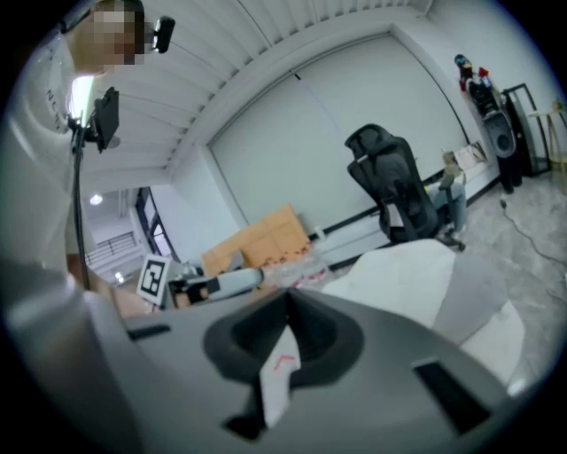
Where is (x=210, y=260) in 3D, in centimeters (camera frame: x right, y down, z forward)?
(-137.1, 64.7, 215.7)

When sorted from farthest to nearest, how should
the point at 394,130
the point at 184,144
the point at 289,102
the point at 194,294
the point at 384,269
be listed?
the point at 184,144, the point at 289,102, the point at 394,130, the point at 384,269, the point at 194,294

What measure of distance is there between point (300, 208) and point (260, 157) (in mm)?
883

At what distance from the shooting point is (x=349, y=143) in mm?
739

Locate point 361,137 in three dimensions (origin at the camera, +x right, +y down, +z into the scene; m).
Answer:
(0.441, -0.508, 0.646)

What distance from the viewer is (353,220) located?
149.6 centimetres

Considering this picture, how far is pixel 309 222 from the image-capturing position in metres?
1.679

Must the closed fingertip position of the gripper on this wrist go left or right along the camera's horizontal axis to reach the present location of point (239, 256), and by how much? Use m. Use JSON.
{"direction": "left", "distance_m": 0.614}

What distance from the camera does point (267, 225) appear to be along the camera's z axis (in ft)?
5.301

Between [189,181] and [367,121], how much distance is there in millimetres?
2807

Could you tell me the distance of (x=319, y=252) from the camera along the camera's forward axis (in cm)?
135.4

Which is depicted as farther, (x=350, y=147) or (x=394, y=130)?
(x=394, y=130)

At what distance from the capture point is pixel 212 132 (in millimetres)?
1735

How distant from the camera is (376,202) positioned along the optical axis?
920 millimetres

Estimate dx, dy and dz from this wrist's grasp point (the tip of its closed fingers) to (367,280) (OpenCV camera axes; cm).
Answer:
(34.3, 18.4, 38.0)

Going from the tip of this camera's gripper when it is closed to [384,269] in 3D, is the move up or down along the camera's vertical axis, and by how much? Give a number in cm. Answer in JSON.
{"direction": "down", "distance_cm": 12.9}

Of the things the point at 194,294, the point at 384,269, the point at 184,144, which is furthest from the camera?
the point at 184,144

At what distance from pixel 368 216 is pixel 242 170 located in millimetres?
1801

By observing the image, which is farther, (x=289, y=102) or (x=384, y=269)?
(x=289, y=102)

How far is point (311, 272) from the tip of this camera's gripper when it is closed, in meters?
1.266

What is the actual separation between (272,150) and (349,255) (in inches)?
63.46

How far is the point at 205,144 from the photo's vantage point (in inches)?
74.35

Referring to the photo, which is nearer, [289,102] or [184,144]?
[289,102]

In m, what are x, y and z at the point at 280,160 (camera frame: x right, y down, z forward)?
(-0.084, -0.817, 1.604)

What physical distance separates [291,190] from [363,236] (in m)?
1.006

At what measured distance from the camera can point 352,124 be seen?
122.4 cm

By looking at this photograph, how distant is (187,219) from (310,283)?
2.485 meters
